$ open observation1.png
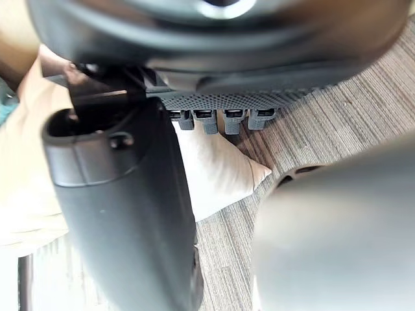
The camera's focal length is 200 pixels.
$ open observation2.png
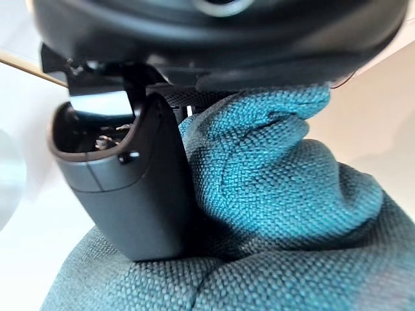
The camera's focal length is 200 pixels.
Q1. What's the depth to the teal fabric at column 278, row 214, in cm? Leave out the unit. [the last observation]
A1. 5.7

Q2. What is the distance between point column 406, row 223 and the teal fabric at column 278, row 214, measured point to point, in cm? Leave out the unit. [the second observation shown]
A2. 4.3

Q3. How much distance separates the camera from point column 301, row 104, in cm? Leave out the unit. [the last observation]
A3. 6.2

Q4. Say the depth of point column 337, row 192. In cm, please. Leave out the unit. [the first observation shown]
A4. 6.7

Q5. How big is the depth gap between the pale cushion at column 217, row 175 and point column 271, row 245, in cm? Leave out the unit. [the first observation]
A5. 36.6

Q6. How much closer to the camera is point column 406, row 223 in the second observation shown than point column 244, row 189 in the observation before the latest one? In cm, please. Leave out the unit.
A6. 48.5

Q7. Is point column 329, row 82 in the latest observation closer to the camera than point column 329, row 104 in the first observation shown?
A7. yes

